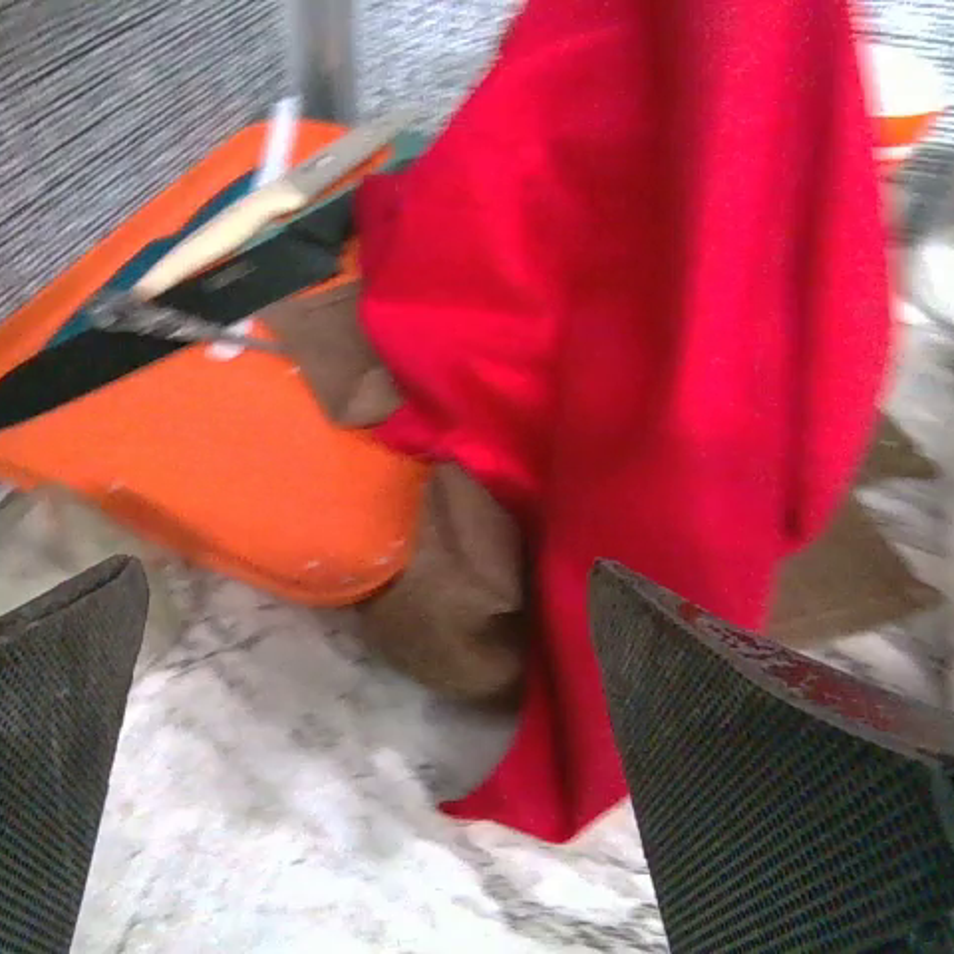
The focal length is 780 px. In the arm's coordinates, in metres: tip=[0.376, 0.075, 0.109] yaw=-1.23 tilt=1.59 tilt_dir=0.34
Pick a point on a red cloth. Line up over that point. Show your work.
Red cloth: pixel (625, 289)
Spot straight below the gripper: (347, 777)
Gap right in the picture ≈ 0.080 m
Gap up in the picture ≈ 0.104 m
Picture right, in the arm's axes = (cos(yaw), sin(yaw)) = (cos(-1.23), sin(-1.23)) = (0.334, -0.942)
Picture up, in the arm's axes = (-sin(yaw), cos(yaw)) = (0.942, 0.334)
Move = gap right * picture right + gap up * picture up = 0.080 * (0.334, -0.942) + 0.104 * (0.942, 0.334) = (0.125, -0.041) m
Goal = tip + move = (0.376, 0.075) + (0.125, -0.041) = (0.501, 0.034) m
Distance to move = sqrt(0.125^2 + (-0.041)^2) = 0.132 m
Lined up before moving (within 0.02 m)? 0.132 >= 0.02, so no
